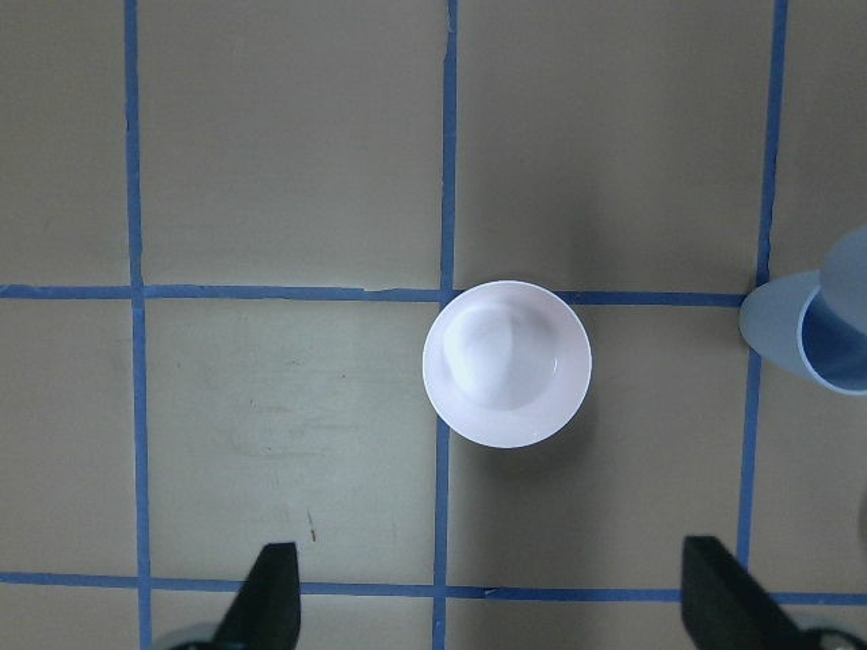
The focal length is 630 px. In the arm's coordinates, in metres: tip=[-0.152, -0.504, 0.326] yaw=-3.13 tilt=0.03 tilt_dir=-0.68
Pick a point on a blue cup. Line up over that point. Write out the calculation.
Blue cup: at (790, 324)
Spot straight below the gripper: (463, 364)
Gap right in the image ≈ 0.202 m
Gap up in the image ≈ 0.039 m
Image right, in the arm's axes = (cos(yaw), sin(yaw)) = (cos(-3.13), sin(-3.13)) = (-1.000, -0.012)
Image up, in the arm's axes = (-sin(yaw), cos(yaw)) = (0.012, -1.000)
Move = gap right × image right + gap up × image up = 0.202 × (-1.000, -0.012) + 0.039 × (0.012, -1.000) = (-0.202, -0.041) m
New position = tip + move = (-0.152, -0.504) + (-0.202, -0.041) = (-0.354, -0.545) m
Length of the move = √((-0.202)² + (-0.041)²) = 0.206 m
Already lined up (within 0.02 m)? 0.206 ≥ 0.02, so no
